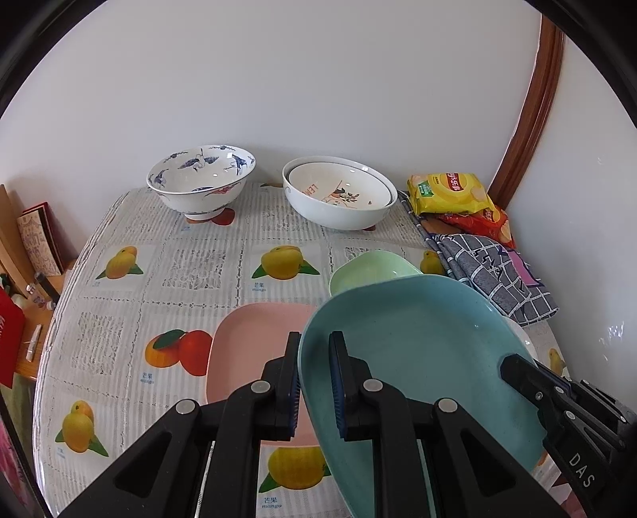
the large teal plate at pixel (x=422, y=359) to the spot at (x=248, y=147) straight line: 0.465 m.
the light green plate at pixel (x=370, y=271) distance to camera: 0.340 m.
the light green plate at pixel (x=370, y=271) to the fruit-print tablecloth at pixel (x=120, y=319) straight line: 0.344 m.
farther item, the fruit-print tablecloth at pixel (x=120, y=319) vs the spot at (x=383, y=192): The spot at (x=383, y=192).
